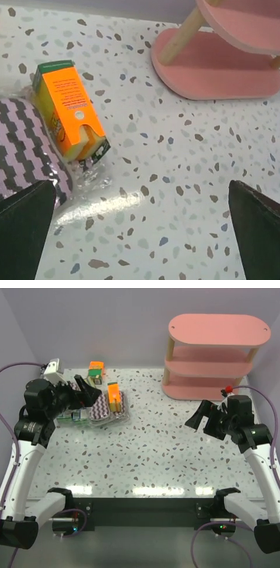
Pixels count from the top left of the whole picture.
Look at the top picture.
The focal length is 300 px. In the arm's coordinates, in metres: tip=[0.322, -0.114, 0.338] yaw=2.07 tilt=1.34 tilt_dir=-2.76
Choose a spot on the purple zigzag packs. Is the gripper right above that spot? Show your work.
Purple zigzag packs: pixel (9, 144)
Spot straight below the gripper: (40, 249)
Error right in the image ≈ -0.066 m
Error up in the image ≈ 0.095 m
Image right, in the arm's axes = (cos(yaw), sin(yaw)) = (cos(2.07), sin(2.07)) = (-0.479, 0.878)
Image up, in the arm's axes = (-sin(yaw), cos(yaw)) = (-0.878, -0.479)
Move = error right · image right + error up · image up = -0.066 · (-0.479, 0.878) + 0.095 · (-0.878, -0.479) = (-0.052, -0.103) m
Goal = tip + move = (0.322, -0.114) + (-0.052, -0.103) = (0.270, -0.217) m
Distance to move = √((-0.052)² + (-0.103)²) = 0.115 m
Lined up (within 0.02 m)? 0.115 ≥ 0.02, so no
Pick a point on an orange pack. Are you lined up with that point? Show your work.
Orange pack: pixel (68, 111)
Spot straight below the gripper: (40, 249)
Error right in the image ≈ -0.009 m, after correcting for the viewing angle (in raw pixels, the point is right of the landing spot)
Error up in the image ≈ 0.146 m
Image right, in the arm's axes = (cos(yaw), sin(yaw)) = (cos(2.07), sin(2.07)) = (-0.479, 0.878)
Image up, in the arm's axes = (-sin(yaw), cos(yaw)) = (-0.878, -0.479)
Move = error right · image right + error up · image up = -0.009 · (-0.479, 0.878) + 0.146 · (-0.878, -0.479) = (-0.124, -0.078) m
Goal = tip + move = (0.322, -0.114) + (-0.124, -0.078) = (0.198, -0.192) m
Distance to move = √((-0.124)² + (-0.078)²) = 0.146 m
Lined up (within 0.02 m)? 0.146 ≥ 0.02, so no
